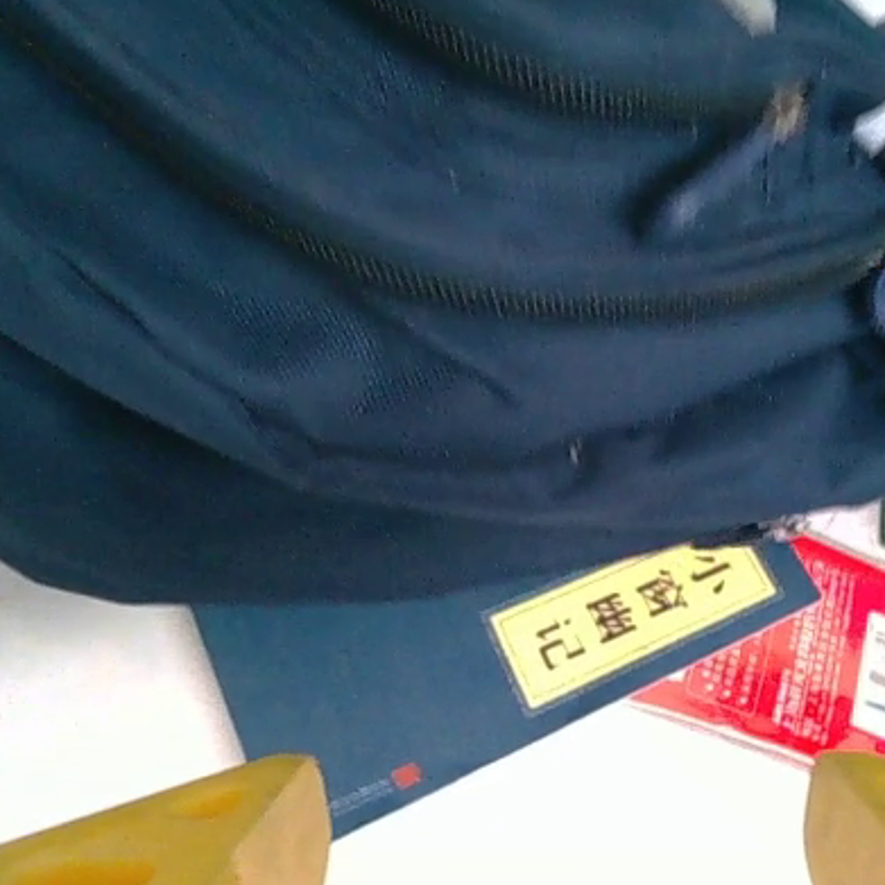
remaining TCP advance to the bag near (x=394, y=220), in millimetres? approx. 68 mm
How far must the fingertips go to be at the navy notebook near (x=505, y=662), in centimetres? approx. 17.8 cm
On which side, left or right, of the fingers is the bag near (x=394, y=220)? left
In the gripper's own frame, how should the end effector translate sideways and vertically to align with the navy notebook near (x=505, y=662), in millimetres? 16 mm to the left and 98 mm down
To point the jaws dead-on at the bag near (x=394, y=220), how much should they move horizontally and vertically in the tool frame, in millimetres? 26 mm to the left and 47 mm up
